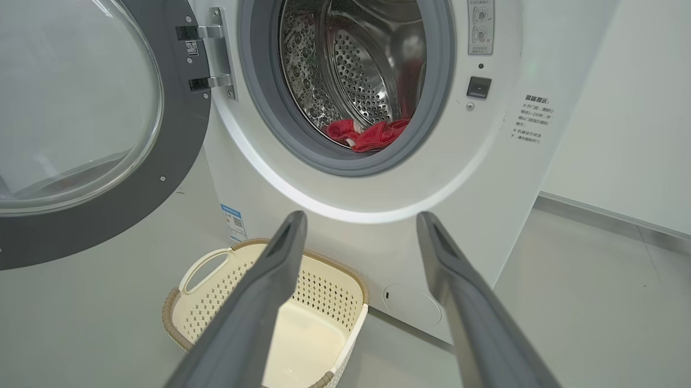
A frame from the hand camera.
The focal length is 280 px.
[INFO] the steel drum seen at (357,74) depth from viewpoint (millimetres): 692
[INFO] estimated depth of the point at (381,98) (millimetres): 699
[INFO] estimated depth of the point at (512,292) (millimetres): 609
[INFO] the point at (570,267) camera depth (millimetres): 679
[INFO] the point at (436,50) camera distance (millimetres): 285
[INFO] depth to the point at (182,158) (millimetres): 426
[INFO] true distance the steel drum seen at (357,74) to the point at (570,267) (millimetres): 713
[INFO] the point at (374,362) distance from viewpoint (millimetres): 476
